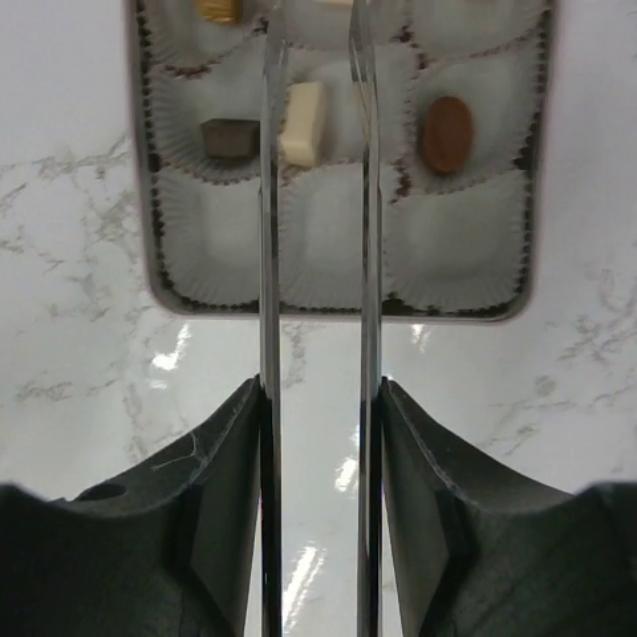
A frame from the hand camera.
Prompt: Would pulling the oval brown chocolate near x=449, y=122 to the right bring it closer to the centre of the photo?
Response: no

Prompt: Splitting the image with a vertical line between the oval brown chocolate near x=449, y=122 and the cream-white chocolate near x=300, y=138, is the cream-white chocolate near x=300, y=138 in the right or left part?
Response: left

